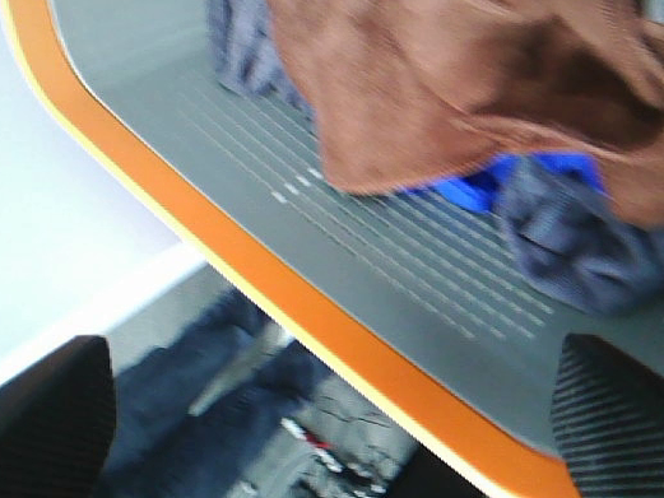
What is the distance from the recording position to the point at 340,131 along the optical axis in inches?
12.65

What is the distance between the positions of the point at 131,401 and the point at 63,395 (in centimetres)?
114.3

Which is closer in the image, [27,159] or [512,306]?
[512,306]

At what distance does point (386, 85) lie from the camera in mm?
313

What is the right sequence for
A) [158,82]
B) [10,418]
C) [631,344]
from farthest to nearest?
[158,82] > [631,344] > [10,418]

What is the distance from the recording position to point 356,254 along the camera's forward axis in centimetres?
33.1

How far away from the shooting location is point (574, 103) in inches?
9.53

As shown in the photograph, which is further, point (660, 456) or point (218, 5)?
point (218, 5)

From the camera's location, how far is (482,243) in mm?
347

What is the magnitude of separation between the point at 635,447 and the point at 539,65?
0.672 feet

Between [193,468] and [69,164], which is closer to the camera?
[69,164]

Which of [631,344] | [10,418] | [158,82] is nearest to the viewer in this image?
[10,418]

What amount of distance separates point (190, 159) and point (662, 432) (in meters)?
0.303

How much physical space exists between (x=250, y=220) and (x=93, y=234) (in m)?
0.128

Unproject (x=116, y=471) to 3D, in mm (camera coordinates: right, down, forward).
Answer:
(-356, 368, 1074)

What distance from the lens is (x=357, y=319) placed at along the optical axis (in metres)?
0.303

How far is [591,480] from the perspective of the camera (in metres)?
0.110

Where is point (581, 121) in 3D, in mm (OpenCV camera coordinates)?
(93, -48, 233)

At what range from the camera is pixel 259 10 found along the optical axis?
0.375m

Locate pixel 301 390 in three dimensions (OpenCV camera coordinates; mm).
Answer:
(-67, 308, 1393)

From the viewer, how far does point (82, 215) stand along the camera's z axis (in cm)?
41.1

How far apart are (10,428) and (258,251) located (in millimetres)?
237

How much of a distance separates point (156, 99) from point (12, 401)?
31.6cm
